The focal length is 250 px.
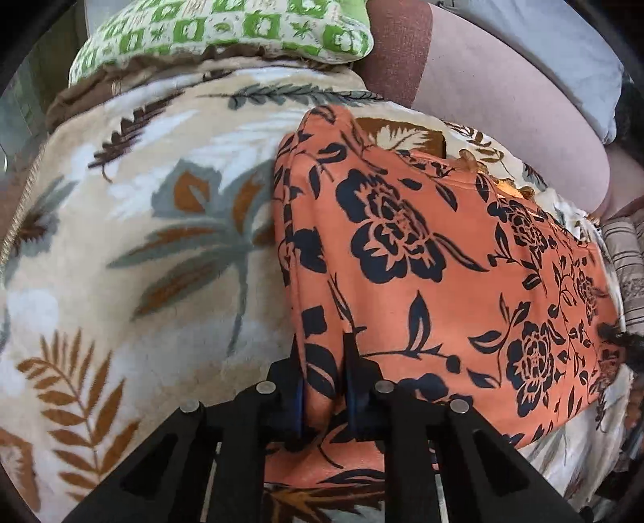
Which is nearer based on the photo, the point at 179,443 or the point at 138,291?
the point at 179,443

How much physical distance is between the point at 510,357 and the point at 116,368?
0.261 m

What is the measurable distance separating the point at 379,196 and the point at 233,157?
4.87 inches

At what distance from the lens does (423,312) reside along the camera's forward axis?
0.130 meters

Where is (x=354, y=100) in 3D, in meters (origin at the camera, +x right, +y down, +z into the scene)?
(0.043, -0.222, 0.252)

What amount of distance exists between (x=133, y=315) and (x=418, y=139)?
32.2cm

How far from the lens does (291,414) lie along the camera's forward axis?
0.234ft

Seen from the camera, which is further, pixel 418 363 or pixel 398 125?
pixel 398 125

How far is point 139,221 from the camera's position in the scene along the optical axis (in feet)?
0.483

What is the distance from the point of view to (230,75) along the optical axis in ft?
0.675

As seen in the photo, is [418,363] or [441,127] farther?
[441,127]

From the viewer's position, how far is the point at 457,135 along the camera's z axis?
0.277 metres

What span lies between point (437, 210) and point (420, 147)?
12.5 centimetres

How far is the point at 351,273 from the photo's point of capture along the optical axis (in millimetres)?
128

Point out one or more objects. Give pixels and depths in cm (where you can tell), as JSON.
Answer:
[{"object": "green-and-white patterned pillow", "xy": [226, 28]}, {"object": "cream leaf-print blanket", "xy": [141, 241], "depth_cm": 14.1}, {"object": "pinkish cushion", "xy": [502, 100]}]

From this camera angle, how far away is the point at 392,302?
0.128 meters

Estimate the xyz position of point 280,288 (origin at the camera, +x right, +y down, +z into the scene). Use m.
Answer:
(-0.024, 0.007, 0.146)

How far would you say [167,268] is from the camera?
0.449ft
